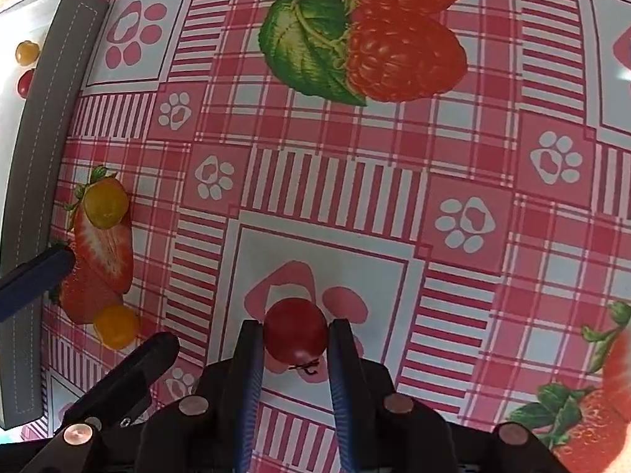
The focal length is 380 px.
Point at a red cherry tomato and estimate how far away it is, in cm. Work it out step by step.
Pixel: (294, 331)
Edges: (295, 297), (295, 366)
Apparent size = 366 − 297 = 69 px
Actual size ≈ 2.2 cm
Depth = focal length × actual size / apparent size = 380 × 2.2 / 69 = 12.1 cm
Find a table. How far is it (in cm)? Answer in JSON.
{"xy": [490, 160], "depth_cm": 11.2}
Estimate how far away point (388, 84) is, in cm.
12.5
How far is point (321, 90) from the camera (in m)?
0.134
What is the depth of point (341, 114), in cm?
13.2
